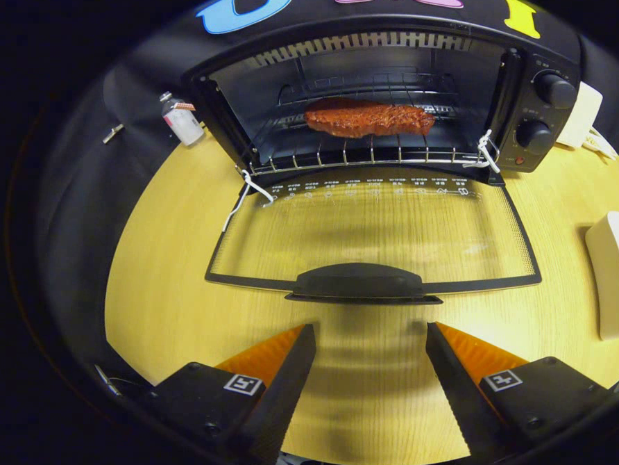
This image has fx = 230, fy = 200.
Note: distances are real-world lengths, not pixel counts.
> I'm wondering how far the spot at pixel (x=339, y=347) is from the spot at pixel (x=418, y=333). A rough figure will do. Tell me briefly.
Best guess: 6 cm.
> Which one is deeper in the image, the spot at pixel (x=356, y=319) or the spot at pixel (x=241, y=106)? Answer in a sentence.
The spot at pixel (x=241, y=106) is deeper.
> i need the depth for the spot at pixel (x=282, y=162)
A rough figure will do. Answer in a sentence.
The spot at pixel (x=282, y=162) sits about 23 cm away.
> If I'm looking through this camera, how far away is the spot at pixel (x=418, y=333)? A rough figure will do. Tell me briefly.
14 cm, roughly.
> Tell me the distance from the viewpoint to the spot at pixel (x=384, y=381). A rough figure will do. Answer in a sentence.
It's about 13 cm away.
